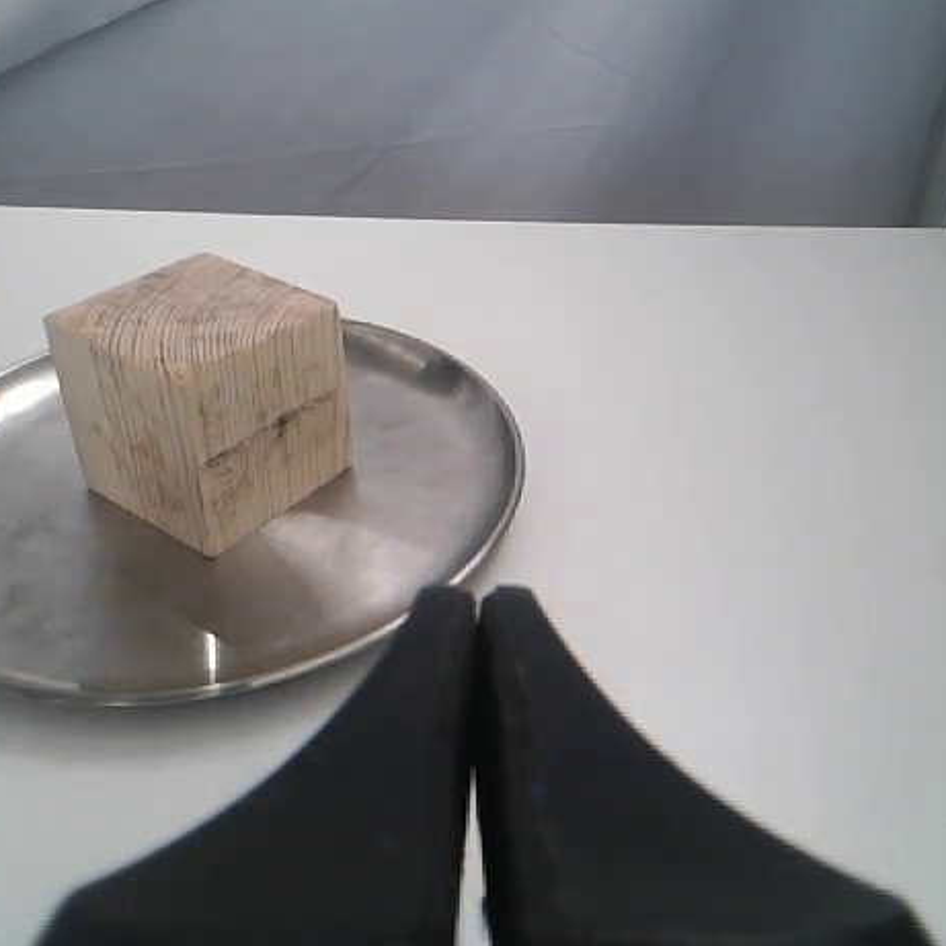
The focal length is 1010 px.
### In terms of width, is the cube at (x=204, y=376) larger than 8.6 cm?
Yes

### Answer right or left: where is the cube at (x=204, y=376) relative to the plate at (x=11, y=573) in the photo?
Right

### In the photo, compared with the plate at (x=11, y=573), is the cube at (x=204, y=376) down or up?
Up

